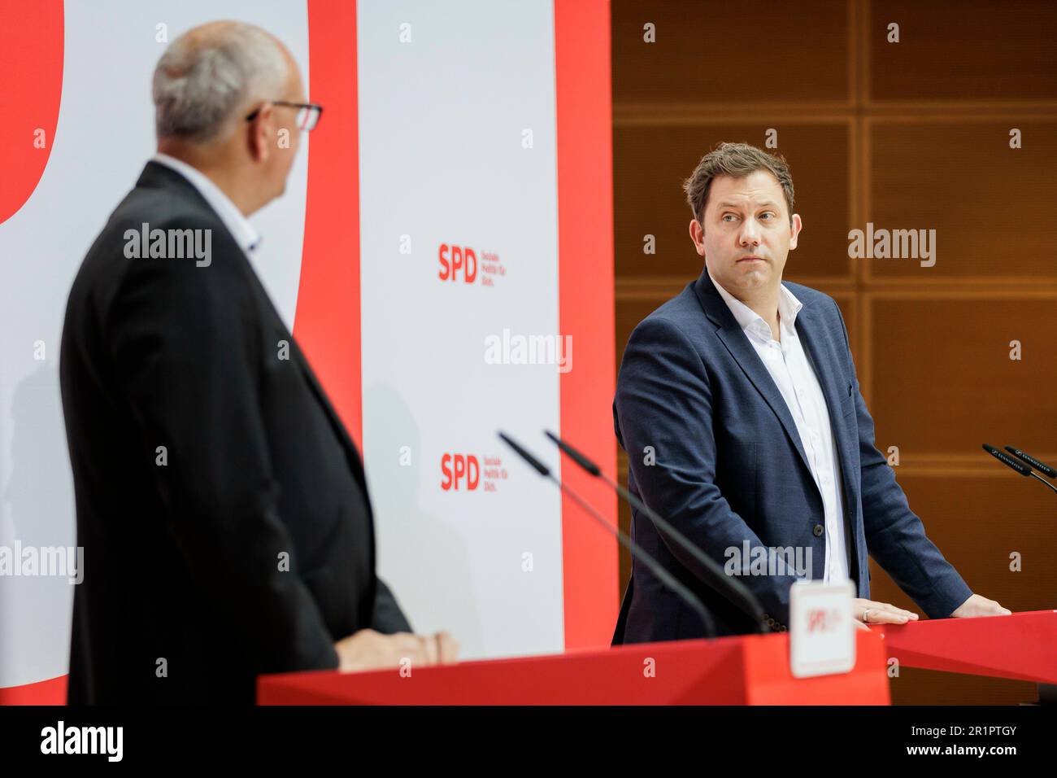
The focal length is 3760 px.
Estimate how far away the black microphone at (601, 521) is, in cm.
466.4
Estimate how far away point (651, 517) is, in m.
4.715
